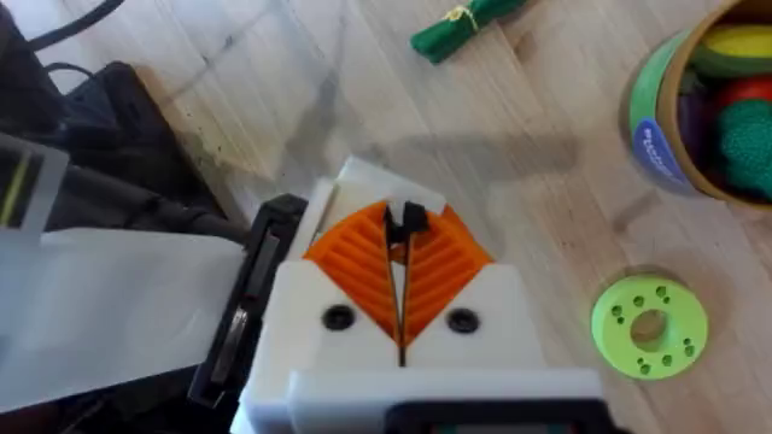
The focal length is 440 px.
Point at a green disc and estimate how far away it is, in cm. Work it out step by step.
Position in the image: (653, 359)
Edges: (609, 287), (688, 365)
Size in the image = √((688 − 609)² + (365 − 287)²) = 111 px
Actual size ≈ 8.9 cm
Distance from the camera = focal length × actual size ÷ size in the image = 440 × 8.9 ÷ 111 = 35.3 cm
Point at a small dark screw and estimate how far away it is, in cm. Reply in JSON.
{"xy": [339, 315], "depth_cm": 14.1}
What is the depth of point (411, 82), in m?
0.381
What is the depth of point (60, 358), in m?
0.152
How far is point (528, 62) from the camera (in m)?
0.375
